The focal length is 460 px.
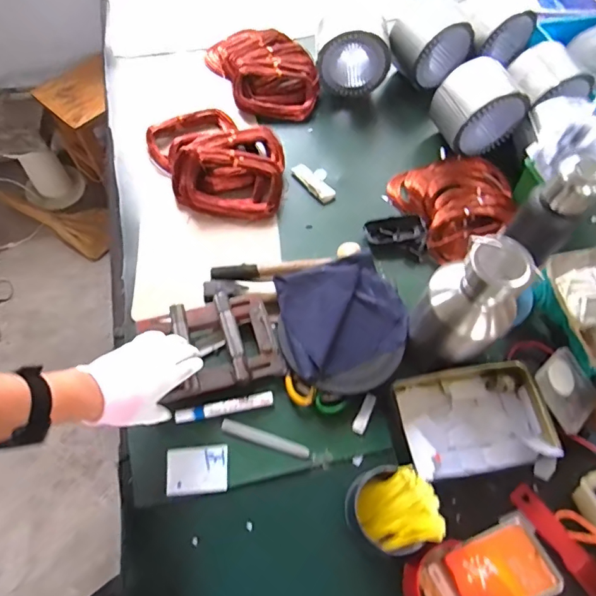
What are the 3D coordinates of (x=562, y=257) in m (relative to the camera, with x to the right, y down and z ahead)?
(0.447, -0.068, 0.778)

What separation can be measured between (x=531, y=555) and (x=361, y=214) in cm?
62.5

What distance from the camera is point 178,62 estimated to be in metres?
1.07

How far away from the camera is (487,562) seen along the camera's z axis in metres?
0.55

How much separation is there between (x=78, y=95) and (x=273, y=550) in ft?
4.67

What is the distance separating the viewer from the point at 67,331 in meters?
1.54

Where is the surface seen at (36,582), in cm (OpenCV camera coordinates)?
(-69.2, 75.4, 122.1)

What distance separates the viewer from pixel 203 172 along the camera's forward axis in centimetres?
87.2

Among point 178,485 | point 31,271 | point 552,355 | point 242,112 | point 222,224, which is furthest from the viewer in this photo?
point 31,271

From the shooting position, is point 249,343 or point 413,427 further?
point 249,343

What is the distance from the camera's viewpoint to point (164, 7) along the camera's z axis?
118.8cm

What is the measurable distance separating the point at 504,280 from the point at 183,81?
0.85 m

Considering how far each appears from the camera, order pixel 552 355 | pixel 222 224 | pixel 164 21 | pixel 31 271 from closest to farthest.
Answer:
pixel 552 355 → pixel 222 224 → pixel 164 21 → pixel 31 271

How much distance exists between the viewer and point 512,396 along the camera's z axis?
71.6 cm

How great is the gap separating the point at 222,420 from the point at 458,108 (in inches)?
28.46

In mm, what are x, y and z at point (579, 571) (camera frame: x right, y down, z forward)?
(380, 369, 622)

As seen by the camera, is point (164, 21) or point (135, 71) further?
point (164, 21)

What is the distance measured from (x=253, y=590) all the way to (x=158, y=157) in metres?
0.77

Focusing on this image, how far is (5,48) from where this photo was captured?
1.79m

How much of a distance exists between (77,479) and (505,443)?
1.18 m

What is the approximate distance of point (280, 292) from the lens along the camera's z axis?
28.82 inches

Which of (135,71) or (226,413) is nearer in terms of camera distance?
(226,413)

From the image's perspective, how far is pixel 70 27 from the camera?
1.78m
